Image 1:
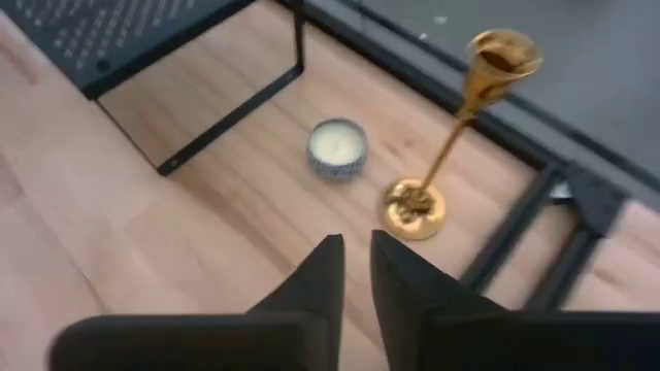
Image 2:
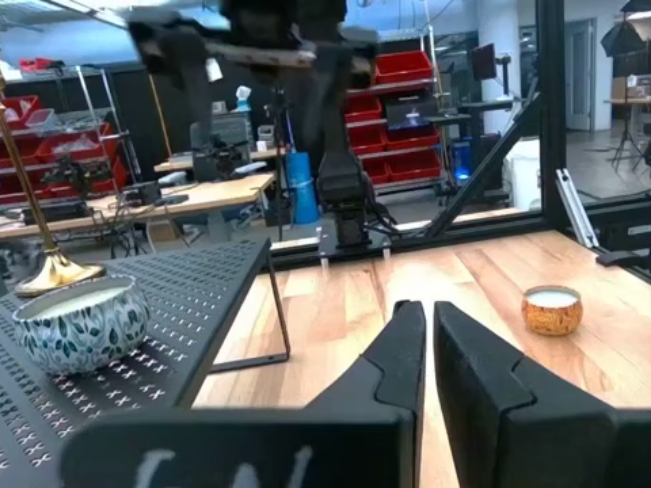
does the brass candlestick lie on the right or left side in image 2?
Left

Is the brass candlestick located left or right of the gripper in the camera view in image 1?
Right

